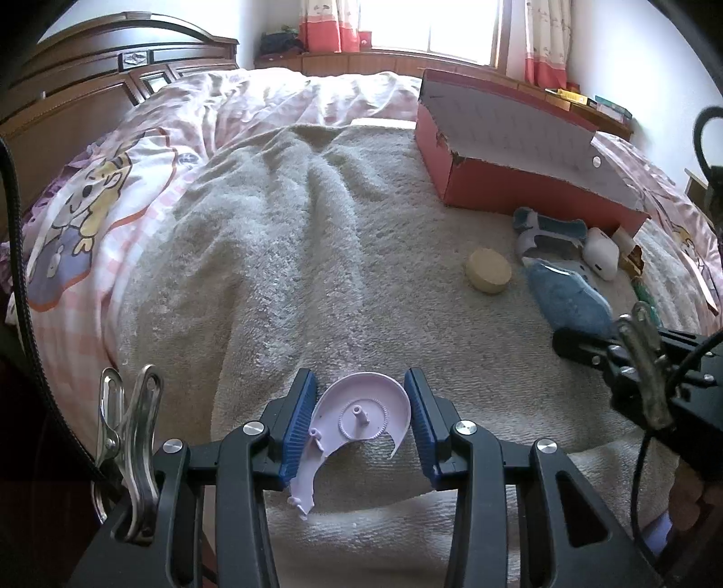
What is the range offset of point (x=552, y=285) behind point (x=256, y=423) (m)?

Relative to point (x=256, y=423), point (x=552, y=285) is further back by 0.069 metres.

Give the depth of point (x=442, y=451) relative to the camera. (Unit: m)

Relative to the camera, point (x=442, y=451) sits at a depth of 0.071 metres.

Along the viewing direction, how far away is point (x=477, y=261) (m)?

The depth of point (x=477, y=261) is 0.167 metres.

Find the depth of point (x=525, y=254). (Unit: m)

Looking through the camera, point (x=525, y=254) is about 0.173 metres away.

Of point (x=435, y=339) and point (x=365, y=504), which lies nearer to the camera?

Between point (x=365, y=504) and point (x=435, y=339), the nearer to the camera turns out to be point (x=365, y=504).

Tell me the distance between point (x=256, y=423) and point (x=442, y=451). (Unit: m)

Between point (x=256, y=423) and point (x=442, y=451), the distance is 0.057 metres.

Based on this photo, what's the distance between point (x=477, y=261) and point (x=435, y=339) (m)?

The 3D distance between point (x=477, y=261) and point (x=435, y=339) comes to 0.061 metres.

